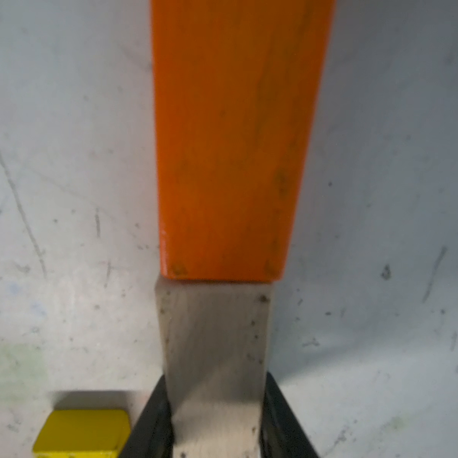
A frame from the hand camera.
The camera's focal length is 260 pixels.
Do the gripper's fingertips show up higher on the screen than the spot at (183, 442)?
Yes.
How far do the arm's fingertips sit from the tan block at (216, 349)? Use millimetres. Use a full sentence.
The gap from the gripper tips to the tan block at (216, 349) is around 35mm.
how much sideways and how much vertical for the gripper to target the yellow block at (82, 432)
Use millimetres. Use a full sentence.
Lining the jaws up with the yellow block at (82, 432) requires a translation of 47mm to the left and 13mm down.
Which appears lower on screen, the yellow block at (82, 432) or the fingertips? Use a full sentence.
In the 2D image, the yellow block at (82, 432) appears lower than the fingertips.
